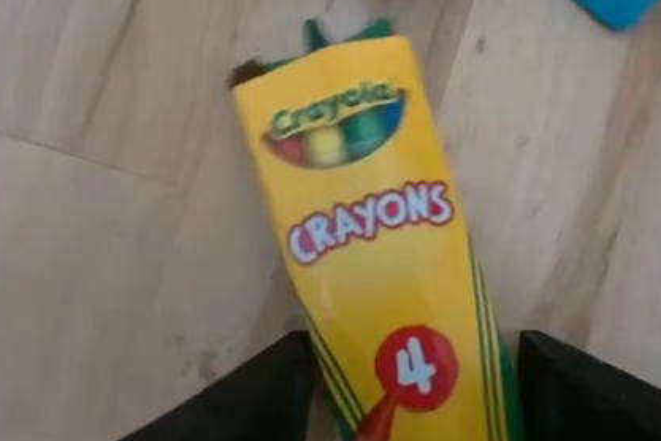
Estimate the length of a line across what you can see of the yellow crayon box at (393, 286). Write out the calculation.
Real size ≈ 3.2 cm
Edge pixels: (306, 315), (477, 260)
Size in pixels = sqrt((477 - 306)^2 + (315 - 260)^2) = 180 px
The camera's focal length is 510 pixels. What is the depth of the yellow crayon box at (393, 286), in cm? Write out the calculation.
Depth = focal length * real size / size in pixels = 510 * 3.2 / 180 = 9.1 cm
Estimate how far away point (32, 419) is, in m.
0.102
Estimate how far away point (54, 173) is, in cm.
10.5
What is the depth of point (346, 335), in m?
0.090
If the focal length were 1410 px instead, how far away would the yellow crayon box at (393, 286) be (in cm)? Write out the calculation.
Depth = focal length * real size / size in pixels = 1410 * 3.2 / 180 = 25.1 cm
